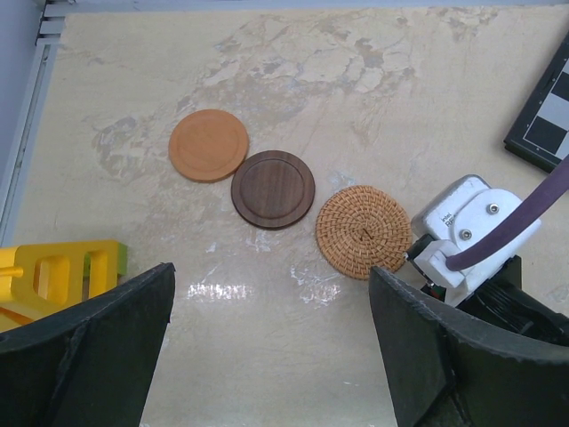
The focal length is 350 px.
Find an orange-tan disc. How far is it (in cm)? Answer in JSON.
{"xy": [208, 147], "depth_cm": 38.6}
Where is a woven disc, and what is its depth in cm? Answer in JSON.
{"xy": [362, 226], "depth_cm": 35.7}
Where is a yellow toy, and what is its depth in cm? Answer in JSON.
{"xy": [42, 284], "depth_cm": 24.9}
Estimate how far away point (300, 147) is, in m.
0.392
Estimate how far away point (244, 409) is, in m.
0.313
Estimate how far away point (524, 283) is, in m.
0.343
